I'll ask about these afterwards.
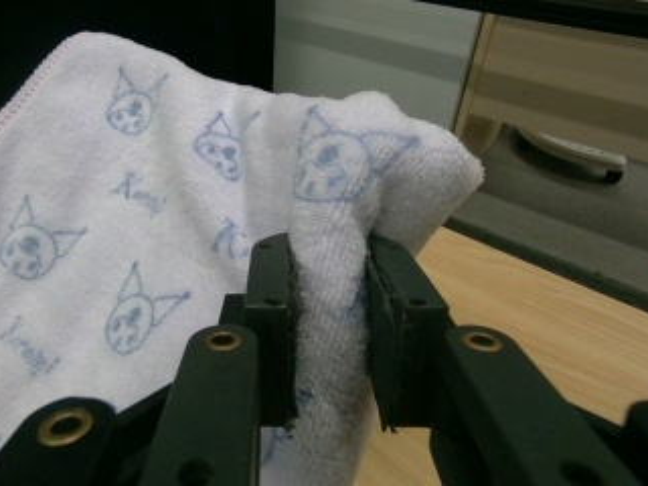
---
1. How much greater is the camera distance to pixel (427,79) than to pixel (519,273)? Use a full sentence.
The depth gap between pixel (519,273) and the farther pixel (427,79) is 35.2 inches.
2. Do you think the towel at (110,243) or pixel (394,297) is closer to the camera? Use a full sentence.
Comparing the towel at (110,243) with pixel (394,297), the nearer to the camera is pixel (394,297).
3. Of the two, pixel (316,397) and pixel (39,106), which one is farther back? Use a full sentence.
Of pixel (316,397) and pixel (39,106), the more distant from the viewpoint is pixel (39,106).
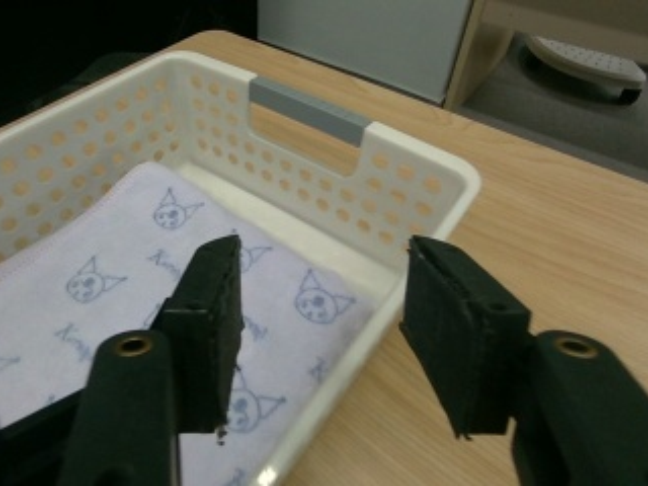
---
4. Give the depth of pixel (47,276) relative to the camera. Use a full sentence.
The camera sees pixel (47,276) at a depth of 8.6 inches.
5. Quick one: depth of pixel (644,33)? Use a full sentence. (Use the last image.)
The distance from the camera to pixel (644,33) comes out to 42.5 inches.
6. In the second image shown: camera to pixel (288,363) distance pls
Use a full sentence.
The depth of pixel (288,363) is 7.8 inches.
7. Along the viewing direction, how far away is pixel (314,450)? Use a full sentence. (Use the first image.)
Pixel (314,450) appears at a camera distance of 3.3 inches.
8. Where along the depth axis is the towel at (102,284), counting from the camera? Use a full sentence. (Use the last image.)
The towel at (102,284) is at a depth of 8.5 inches.
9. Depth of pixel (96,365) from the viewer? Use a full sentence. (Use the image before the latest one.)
The scene depth at pixel (96,365) is 3.8 inches.
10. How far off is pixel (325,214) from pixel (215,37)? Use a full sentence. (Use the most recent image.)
The vector from pixel (215,37) to pixel (325,214) has a length of 12.2 inches.
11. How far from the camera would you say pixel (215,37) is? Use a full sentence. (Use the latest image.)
Pixel (215,37) is at a depth of 18.6 inches.
